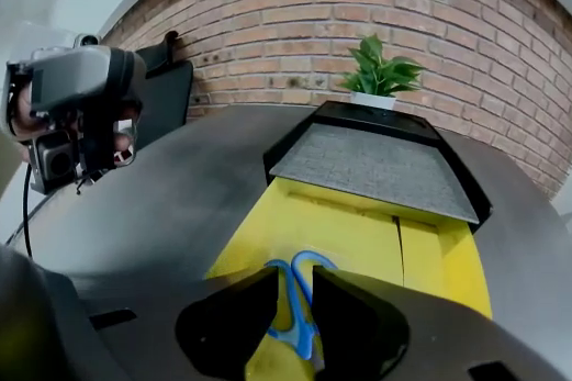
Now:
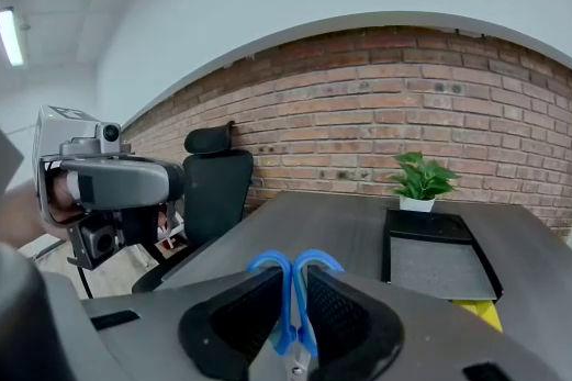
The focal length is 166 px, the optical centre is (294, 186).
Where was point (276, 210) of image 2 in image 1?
[212, 120]
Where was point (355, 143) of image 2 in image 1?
[308, 42]
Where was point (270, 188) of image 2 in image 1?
[217, 104]
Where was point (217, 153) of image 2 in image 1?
[159, 68]
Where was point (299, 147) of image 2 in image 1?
[245, 51]
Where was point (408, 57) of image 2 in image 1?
out of view
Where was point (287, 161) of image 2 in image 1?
[233, 70]
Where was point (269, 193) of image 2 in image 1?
[216, 109]
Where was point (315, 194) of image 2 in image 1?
[263, 107]
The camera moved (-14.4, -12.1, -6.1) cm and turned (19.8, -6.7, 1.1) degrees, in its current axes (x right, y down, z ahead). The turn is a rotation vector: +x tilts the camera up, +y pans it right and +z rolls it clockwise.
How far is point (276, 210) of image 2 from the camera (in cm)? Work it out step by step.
In image 1: (212, 120)
Lens distortion: too large to triangulate
Depth ≈ 64.3 cm
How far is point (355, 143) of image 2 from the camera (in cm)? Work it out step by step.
In image 1: (308, 42)
Lens distortion: too large to triangulate
Depth ≈ 63.3 cm
